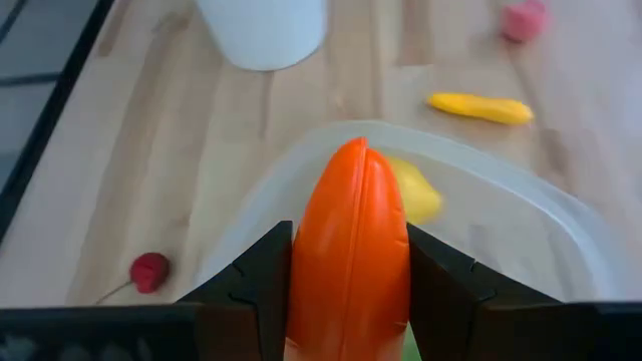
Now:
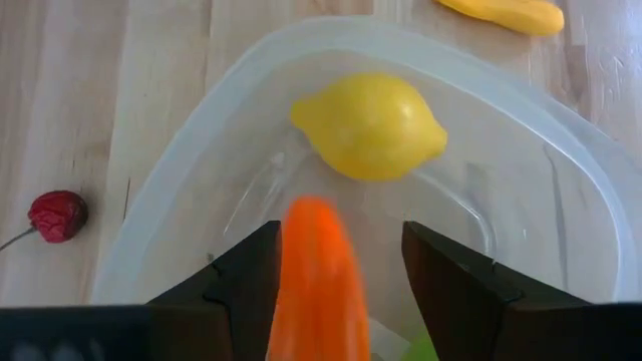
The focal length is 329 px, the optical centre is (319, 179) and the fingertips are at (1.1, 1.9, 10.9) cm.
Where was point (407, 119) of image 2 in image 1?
[408, 186]
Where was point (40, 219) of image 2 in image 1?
[137, 272]
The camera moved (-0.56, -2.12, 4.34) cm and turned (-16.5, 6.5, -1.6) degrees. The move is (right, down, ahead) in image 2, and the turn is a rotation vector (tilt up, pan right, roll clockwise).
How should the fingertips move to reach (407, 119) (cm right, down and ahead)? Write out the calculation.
Same point in image 1: (408, 186)
Lens distortion: small
Corrected for the turn = (408, 186) rotated by (16.5, -6.5, 1.6) degrees = (372, 92)
Parallax in x = 372 - 407 = -35 px
Pixels from centre = 372 - 319 = 53 px
Depth = (focal length × move right - pixels from centre × move ahead) / parallax = (329 × (-0.56) - 53 × 4.34) / (-35) = (-184.24 - 230.02) / (-35) = -414.26 / (-35) = 11.8 cm
Right of the camera = (x - centre x) × depth / focal length = (407 - 319) × 11.8 / 329 = 3.2 cm
Down from the camera = (y - centre y) × depth / focal length = (119 - 179) × 11.8 / 329 = -2.2 cm
From the fingertips = (right, down, depth) - fingertips = (3.2, -2.2, 11.8) - (1.1, 1.9, 10.9) = (2.1, -4.1, 0.9) cm
Between the fingers? no
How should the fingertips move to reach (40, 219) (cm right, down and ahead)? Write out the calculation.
Same point in image 1: (137, 272)
Lens distortion: small
Corrected for the turn = (137, 272) rotated by (16.5, -6.5, 1.6) degrees = (92, 172)
Parallax in x = 92 - 40 = 52 px
Pixels from centre = 92 - 319 = -227 px
Depth = (focal length × move right - pixels from centre × move ahead) / parallax = (329 × (-0.56) - (-227) × 4.34) / 52 = (-184.24 - (-985.18)) / 52 = 800.94 / 52 = 15.4 cm
Right of the camera = (x - centre x) × depth / focal length = (40 - 319) × 15.4 / 329 = -13.1 cm
Down from the camera = (y - centre y) × depth / focal length = (219 - 179) × 15.4 / 329 = 1.9 cm
From the fingertips = (right, down, depth) - fingertips = (-13.1, 1.9, 15.4) - (1.1, 1.9, 10.9) = (-14.2, 0.0, 4.5) cm
Between the fingers? no
